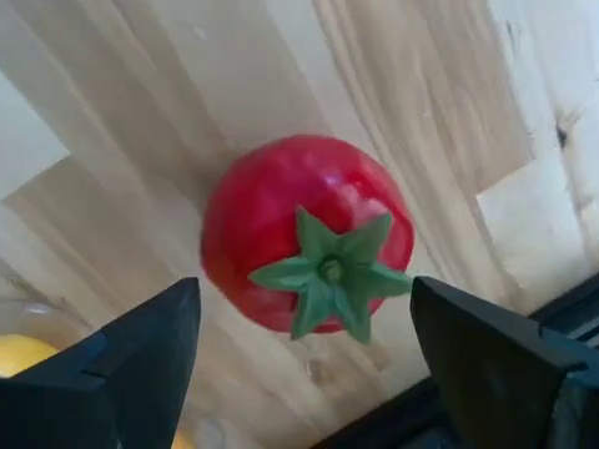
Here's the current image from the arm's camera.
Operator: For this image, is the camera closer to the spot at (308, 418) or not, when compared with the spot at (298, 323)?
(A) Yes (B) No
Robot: (B)
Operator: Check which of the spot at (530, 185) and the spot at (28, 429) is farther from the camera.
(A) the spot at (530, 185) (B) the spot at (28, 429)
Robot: (A)
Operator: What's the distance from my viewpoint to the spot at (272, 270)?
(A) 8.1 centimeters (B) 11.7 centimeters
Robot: (B)
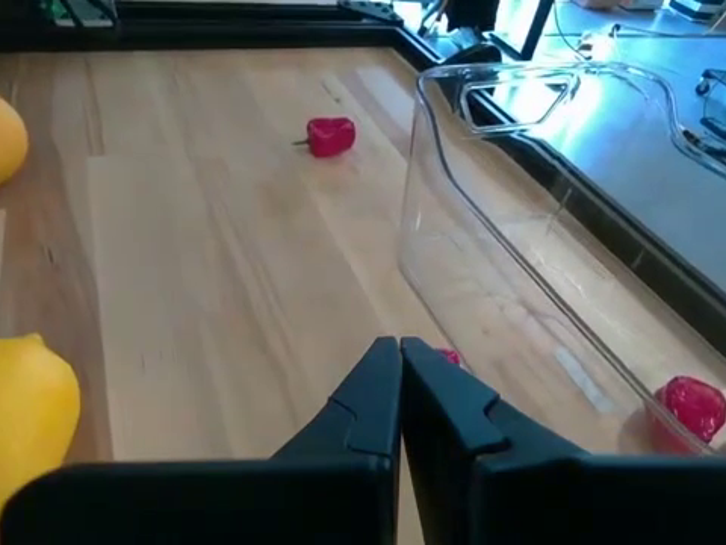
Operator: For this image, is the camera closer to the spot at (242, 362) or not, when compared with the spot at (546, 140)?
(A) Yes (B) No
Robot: (A)
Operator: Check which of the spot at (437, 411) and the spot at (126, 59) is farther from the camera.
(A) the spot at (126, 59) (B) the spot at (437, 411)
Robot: (A)
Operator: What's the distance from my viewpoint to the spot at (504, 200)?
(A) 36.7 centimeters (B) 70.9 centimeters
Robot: (A)
